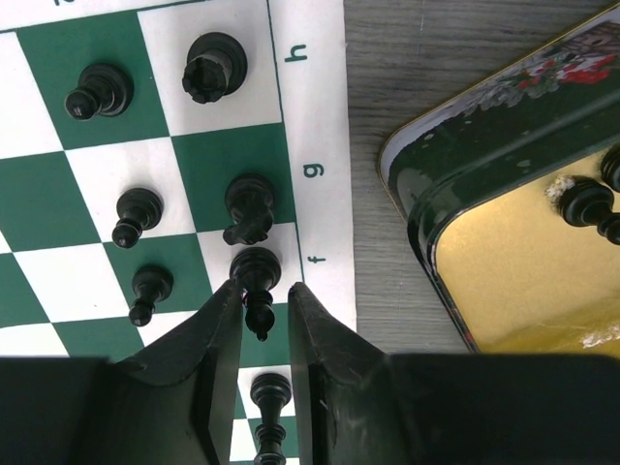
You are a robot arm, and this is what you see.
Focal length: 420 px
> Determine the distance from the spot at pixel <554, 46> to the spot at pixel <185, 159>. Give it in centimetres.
Approximately 11.4 cm
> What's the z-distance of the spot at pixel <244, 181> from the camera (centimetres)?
Approximately 13.9 cm
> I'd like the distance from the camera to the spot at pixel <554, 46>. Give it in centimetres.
Approximately 12.3 cm
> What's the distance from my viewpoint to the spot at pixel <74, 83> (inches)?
Approximately 4.8 in
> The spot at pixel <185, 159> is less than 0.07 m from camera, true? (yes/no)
No
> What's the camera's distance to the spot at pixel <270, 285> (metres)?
Approximately 0.155 m
